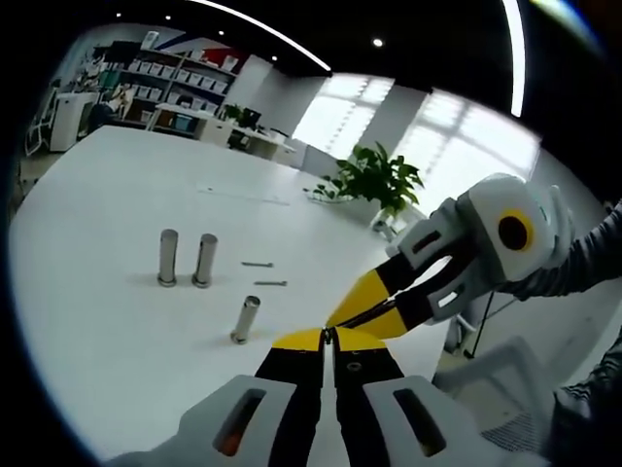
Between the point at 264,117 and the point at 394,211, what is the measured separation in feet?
16.966

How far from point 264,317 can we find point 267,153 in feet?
10.976

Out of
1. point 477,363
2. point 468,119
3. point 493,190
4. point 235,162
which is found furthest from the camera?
point 468,119

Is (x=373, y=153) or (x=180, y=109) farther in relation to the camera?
(x=180, y=109)

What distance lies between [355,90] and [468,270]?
4170 millimetres

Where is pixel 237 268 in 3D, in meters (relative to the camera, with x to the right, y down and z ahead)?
(-0.124, 0.042, 0.277)

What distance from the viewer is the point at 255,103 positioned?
4216 millimetres

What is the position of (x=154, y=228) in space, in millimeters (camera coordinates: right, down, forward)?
(-257, -16, 234)

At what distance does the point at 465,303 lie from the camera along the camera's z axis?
0.120 meters

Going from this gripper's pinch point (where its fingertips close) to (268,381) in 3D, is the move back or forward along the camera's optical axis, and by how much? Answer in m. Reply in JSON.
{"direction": "back", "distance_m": 0.059}

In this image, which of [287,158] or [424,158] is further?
[287,158]

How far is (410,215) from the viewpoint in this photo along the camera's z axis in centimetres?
245.6

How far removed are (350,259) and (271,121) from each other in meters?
5.353

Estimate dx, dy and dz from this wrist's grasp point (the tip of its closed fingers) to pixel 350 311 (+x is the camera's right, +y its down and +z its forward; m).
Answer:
(0.013, -0.012, 0.009)

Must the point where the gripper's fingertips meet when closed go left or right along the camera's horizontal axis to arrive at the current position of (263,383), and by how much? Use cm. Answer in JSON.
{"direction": "left", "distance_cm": 2.4}

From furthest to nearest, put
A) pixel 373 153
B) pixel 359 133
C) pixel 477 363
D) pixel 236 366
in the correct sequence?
pixel 359 133, pixel 373 153, pixel 477 363, pixel 236 366

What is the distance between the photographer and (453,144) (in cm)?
207.1

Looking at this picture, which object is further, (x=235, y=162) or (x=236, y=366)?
(x=235, y=162)

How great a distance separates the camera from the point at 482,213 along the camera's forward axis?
0.104 m

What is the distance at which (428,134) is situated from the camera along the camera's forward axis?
2283 millimetres

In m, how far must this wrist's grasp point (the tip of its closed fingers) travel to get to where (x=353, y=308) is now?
0.022

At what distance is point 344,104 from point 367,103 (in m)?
0.529

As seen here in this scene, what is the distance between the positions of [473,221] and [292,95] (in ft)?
18.252

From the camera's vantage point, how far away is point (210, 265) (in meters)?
0.208

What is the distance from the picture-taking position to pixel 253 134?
2872mm

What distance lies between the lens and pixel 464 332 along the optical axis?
90.4 centimetres

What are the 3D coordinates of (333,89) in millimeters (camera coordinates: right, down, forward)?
(210, -3131, 3487)
